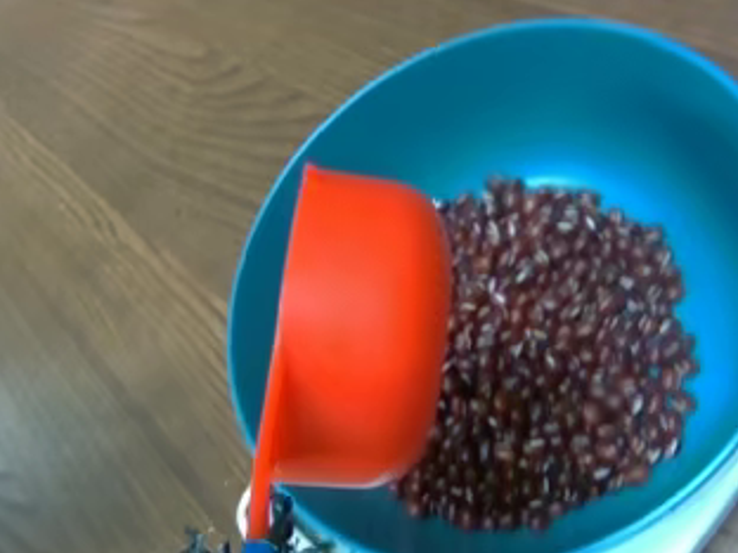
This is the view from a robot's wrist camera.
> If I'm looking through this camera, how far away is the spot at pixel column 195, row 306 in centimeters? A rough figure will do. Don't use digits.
Forty-one centimetres
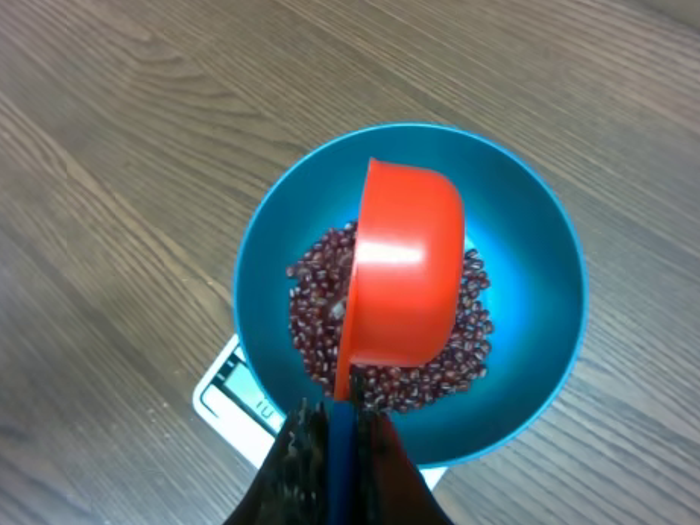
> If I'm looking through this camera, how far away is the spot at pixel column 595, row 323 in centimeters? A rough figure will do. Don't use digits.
Thirty-one centimetres
